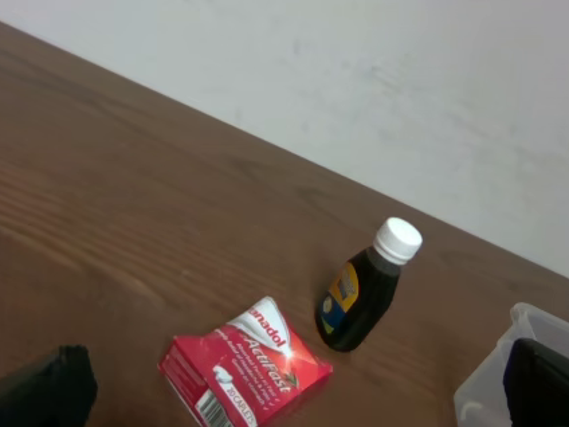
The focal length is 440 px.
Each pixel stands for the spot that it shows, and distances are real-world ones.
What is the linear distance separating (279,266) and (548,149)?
1.375 feet

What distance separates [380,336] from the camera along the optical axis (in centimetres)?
38.5

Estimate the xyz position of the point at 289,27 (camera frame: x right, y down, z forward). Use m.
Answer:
(0.006, -0.229, 0.535)

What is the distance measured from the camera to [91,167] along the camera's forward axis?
40.8 centimetres

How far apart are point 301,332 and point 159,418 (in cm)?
13.3

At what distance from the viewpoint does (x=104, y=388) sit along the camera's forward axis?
0.250 m

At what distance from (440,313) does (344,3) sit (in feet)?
1.219

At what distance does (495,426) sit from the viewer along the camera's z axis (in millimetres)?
317

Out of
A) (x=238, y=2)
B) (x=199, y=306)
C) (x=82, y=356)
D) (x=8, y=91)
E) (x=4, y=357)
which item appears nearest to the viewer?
(x=82, y=356)

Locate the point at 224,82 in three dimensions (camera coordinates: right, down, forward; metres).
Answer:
(-0.079, -0.174, 0.578)

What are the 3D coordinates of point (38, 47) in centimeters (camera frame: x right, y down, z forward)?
(-31.5, -21.2, 55.5)

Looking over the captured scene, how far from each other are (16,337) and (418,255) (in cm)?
42.4

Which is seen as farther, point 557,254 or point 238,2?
point 557,254

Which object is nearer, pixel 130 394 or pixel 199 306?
pixel 130 394

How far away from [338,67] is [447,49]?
5.26 inches

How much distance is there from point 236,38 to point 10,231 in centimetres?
36.0

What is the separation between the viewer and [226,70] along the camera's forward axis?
1.868 ft

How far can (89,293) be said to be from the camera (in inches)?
11.68

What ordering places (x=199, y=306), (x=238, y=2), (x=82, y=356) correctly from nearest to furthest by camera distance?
(x=82, y=356), (x=199, y=306), (x=238, y=2)

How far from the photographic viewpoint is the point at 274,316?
29.9cm

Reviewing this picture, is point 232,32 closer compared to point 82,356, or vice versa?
point 82,356

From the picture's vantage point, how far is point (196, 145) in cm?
52.0

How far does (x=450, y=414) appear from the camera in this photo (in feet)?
1.129
